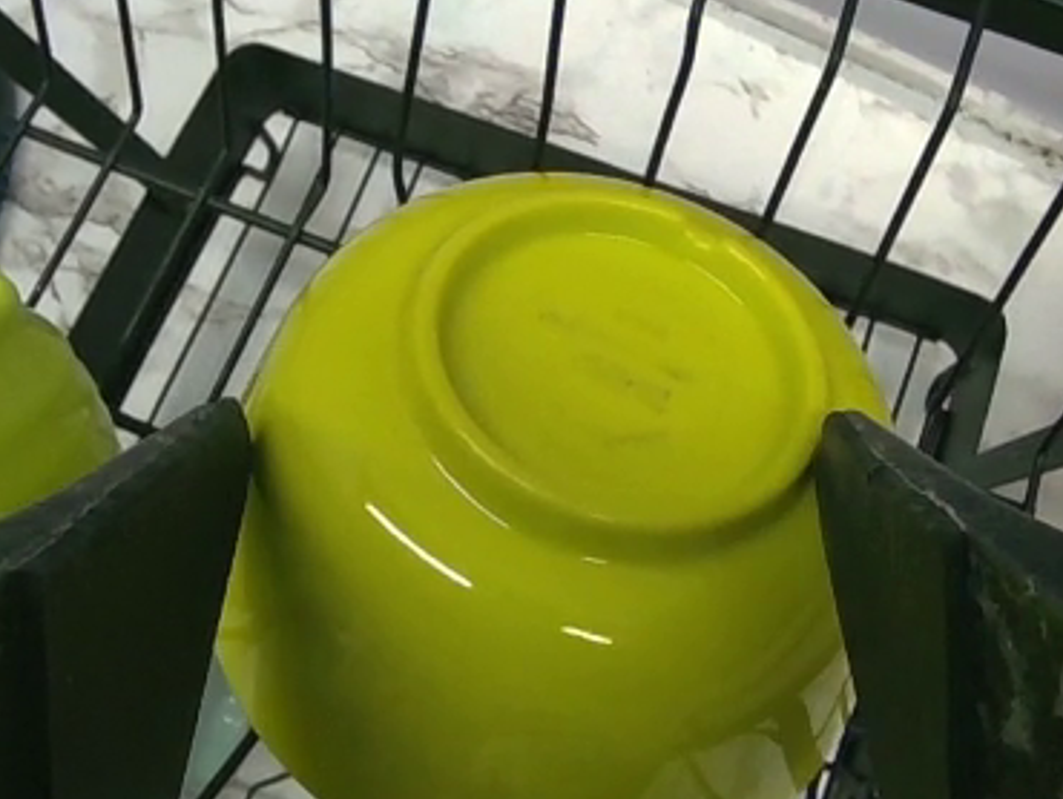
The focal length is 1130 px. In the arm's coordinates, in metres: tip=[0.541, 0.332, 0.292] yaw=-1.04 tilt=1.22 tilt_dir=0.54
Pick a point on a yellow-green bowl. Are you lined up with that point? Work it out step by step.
Yellow-green bowl: at (527, 627)
Spot straight below the gripper: (533, 437)
Offset right in the picture ≈ 0.001 m
Offset up in the picture ≈ -0.025 m
Picture right, in the arm's axes = (cos(yaw), sin(yaw)) = (cos(-1.04), sin(-1.04)) = (0.506, -0.862)
Picture up, in the arm's axes = (-sin(yaw), cos(yaw)) = (0.862, 0.506)
Move = offset right * picture right + offset up * picture up = 0.001 * (0.506, -0.862) + (-0.025) * (0.862, 0.506) = (-0.021, -0.014) m
Target = tip + move = (0.541, 0.332) + (-0.021, -0.014) = (0.520, 0.318) m
Distance to move = sqrt((-0.021)^2 + (-0.014)^2) = 0.025 m
Lined up (within 0.02 m)? 0.025 >= 0.02, so no
